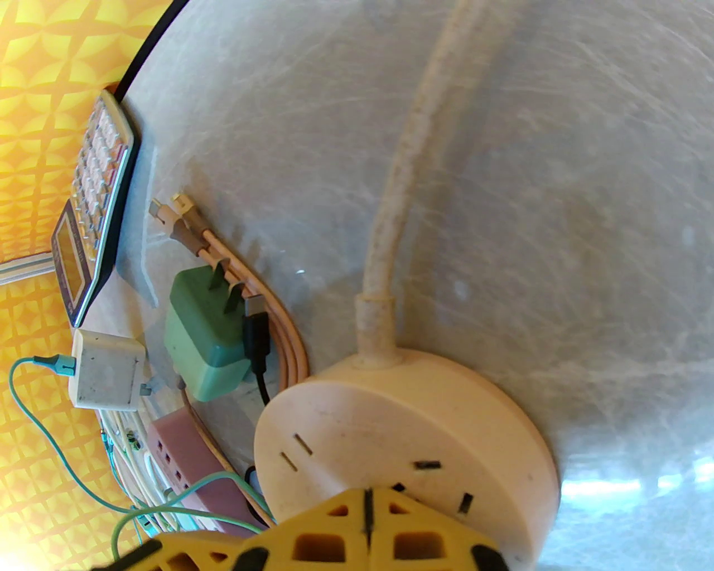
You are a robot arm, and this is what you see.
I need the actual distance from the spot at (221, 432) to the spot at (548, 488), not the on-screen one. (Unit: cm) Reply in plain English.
Approximately 17.0 cm.

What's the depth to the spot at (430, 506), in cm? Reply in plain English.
I'd estimate 7.9 cm.

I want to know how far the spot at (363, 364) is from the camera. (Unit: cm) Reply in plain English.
Roughly 9.5 cm.

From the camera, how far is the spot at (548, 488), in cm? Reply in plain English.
7.9 cm.

